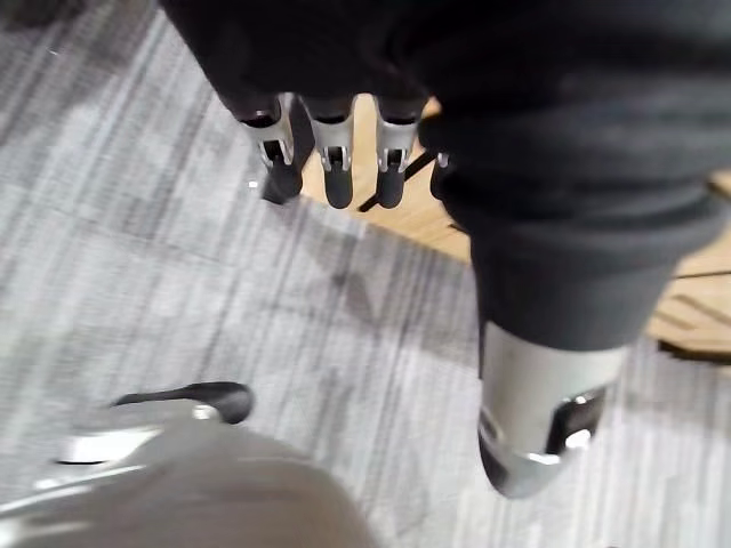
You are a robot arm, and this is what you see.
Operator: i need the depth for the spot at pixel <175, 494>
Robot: approximately 20.5cm
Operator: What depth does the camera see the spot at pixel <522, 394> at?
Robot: approximately 8.1cm
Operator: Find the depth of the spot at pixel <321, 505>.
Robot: approximately 21.4cm
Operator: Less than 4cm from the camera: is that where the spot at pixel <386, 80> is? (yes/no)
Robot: no
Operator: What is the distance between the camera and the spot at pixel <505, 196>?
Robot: approximately 6.1cm
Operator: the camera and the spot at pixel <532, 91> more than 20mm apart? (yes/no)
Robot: yes
